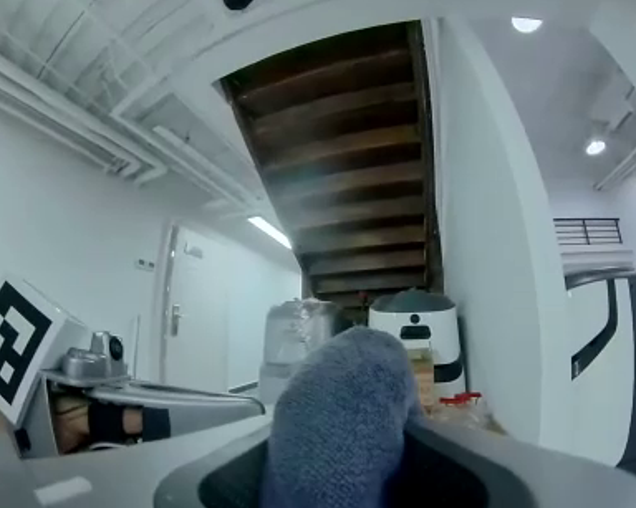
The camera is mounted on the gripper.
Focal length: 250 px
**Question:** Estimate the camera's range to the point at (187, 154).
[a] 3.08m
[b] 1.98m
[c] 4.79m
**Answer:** b

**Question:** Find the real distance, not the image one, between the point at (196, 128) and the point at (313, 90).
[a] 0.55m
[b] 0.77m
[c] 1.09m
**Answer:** c

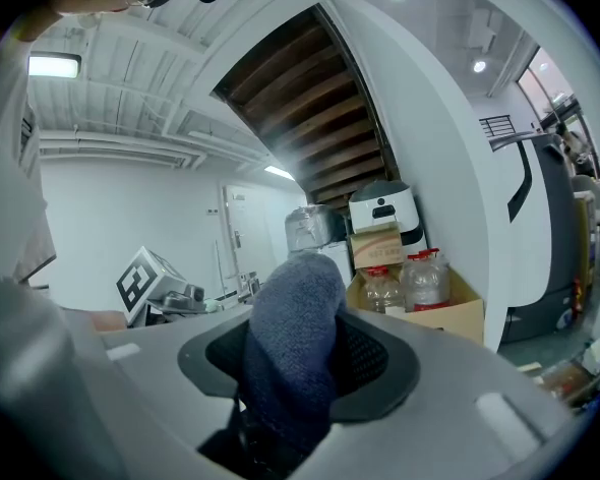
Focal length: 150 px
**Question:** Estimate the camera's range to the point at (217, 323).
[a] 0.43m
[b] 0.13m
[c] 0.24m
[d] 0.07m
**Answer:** d

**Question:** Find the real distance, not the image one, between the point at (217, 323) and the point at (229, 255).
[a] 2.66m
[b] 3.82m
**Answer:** a

